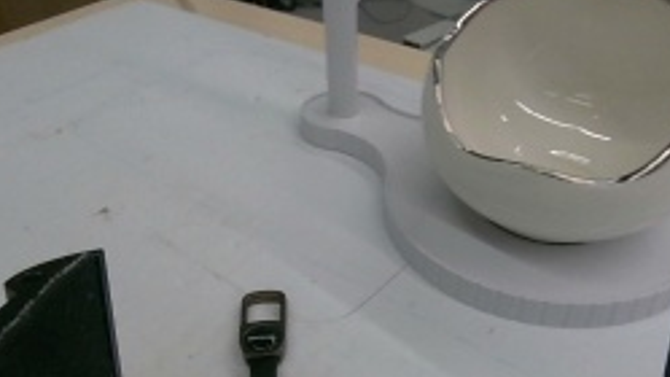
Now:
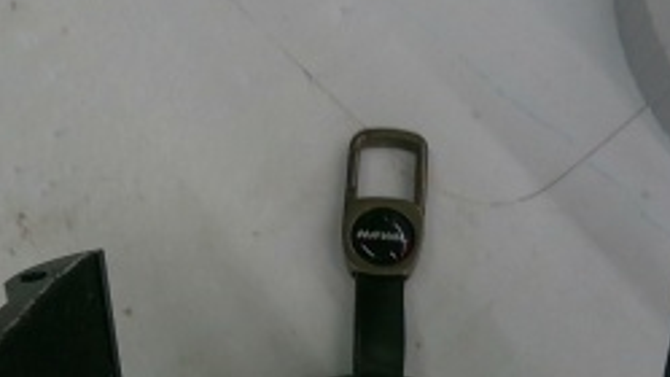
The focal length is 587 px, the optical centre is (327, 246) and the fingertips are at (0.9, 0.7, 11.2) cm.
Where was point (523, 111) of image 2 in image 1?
[339, 276]
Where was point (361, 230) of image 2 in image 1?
[250, 336]
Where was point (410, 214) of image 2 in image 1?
[277, 326]
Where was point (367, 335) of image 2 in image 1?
out of view
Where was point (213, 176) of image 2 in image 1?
[162, 330]
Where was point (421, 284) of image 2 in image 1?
[287, 363]
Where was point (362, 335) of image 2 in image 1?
out of view
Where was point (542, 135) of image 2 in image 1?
[351, 285]
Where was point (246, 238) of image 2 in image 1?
[184, 359]
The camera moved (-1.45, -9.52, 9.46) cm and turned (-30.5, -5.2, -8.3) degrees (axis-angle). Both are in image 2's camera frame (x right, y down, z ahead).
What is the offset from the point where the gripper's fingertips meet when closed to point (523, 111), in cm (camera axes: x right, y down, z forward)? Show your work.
Match in image 1: (339, 276)
Lens distortion: small
Corrected for the turn = (339, 276) rotated by (30.5, 5.2, 8.3) degrees = (419, -54)
Shift in y = -54 - 111 = -165 px
Pixels from centre = -54 - 246 = -300 px
Depth = (focal length * move down - pixels from centre * move ahead) / shift = (587 * (-9.52) - (-300) * 9.46) / (-165) = (-5588.24 - (-2838)) / (-165) = -2750.24 / (-165) = 16.7 cm
Right of the camera = (x - centre x) * depth / focal length = (523 - 327) * 16.7 / 587 = 5.6 cm
Down from the camera = (y - centre y) * depth / focal length = (111 - 246) * 16.7 / 587 = -3.8 cm
Offset = (right, down, depth) - fingertips = (5.6, -3.8, 16.7) - (0.9, 0.7, 11.2) = (4.7, -4.5, 5.5) cm
Is that point where the fingertips would close? no
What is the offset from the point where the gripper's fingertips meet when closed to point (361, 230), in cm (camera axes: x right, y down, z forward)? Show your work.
Match in image 1: (250, 336)
Lens distortion: small
Corrected for the turn = (250, 336) rotated by (30.5, 5.2, 8.3) degrees = (313, 4)
Shift in y = 4 - 230 = -226 px
Pixels from centre = 4 - 246 = -242 px
Depth = (focal length * move down - pixels from centre * move ahead) / shift = (587 * (-9.52) - (-242) * 9.46) / (-226) = (-5588.24 - (-2289.32)) / (-226) = -3298.92 / (-226) = 14.6 cm
Right of the camera = (x - centre x) * depth / focal length = (361 - 327) * 14.6 / 587 = 0.8 cm
Down from the camera = (y - centre y) * depth / focal length = (230 - 246) * 14.6 / 587 = -0.4 cm
Offset = (right, down, depth) - fingertips = (0.8, -0.4, 14.6) - (0.9, 0.7, 11.2) = (-0.1, -1.1, 3.4) cm
Is that point where the fingertips would close? no
